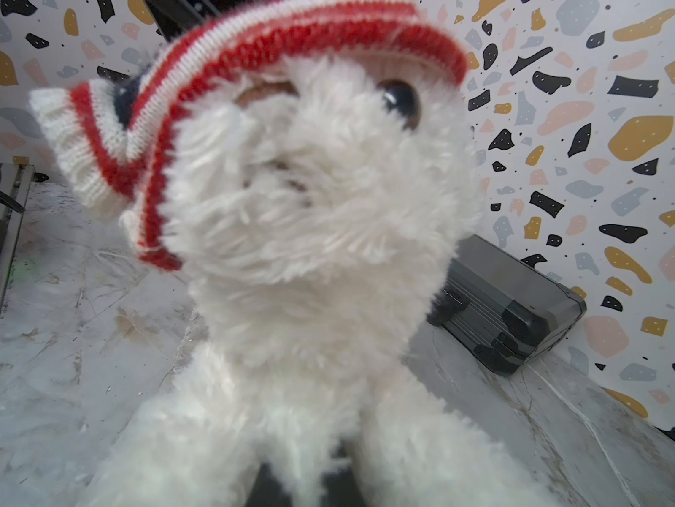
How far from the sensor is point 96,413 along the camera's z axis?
0.211 metres

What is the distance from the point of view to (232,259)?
0.059 meters

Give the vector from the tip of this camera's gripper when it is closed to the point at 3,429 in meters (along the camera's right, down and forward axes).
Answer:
(-0.231, 0.070, 0.087)

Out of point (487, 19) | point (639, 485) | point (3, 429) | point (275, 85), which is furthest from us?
point (487, 19)

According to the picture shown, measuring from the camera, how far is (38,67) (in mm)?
417

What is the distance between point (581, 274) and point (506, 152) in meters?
0.246

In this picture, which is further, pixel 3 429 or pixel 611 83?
pixel 611 83

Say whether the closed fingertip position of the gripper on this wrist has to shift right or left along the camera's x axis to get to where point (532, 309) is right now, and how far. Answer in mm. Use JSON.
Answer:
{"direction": "right", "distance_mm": 263}

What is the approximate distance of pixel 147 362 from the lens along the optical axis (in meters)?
0.260

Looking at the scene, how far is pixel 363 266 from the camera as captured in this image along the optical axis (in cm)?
6.5

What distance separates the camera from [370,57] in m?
0.065

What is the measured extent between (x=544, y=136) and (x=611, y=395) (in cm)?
42.6

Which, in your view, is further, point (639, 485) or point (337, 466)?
point (639, 485)

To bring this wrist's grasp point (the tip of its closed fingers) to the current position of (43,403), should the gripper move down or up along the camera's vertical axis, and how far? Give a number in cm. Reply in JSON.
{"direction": "down", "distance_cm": 6.2}

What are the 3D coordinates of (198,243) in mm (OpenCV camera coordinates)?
(-30, -2, 58)

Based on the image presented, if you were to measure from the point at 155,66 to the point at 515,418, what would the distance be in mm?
466

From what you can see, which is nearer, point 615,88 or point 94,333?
point 94,333

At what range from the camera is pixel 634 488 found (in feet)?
1.168

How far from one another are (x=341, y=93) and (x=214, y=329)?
60 millimetres

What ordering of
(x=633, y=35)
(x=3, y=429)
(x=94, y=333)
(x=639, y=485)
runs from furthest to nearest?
(x=633, y=35), (x=639, y=485), (x=94, y=333), (x=3, y=429)

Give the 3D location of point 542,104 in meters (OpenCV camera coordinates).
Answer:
(0.367, -0.253, 0.563)

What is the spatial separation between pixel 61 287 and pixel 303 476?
1.256 feet

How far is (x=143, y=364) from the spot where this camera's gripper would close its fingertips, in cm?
24.4

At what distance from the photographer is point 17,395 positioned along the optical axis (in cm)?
19.9

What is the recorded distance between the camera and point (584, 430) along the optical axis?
0.406 metres

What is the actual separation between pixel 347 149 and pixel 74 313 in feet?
1.179

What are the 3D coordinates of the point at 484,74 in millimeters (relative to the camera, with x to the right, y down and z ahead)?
(298, -345, 623)
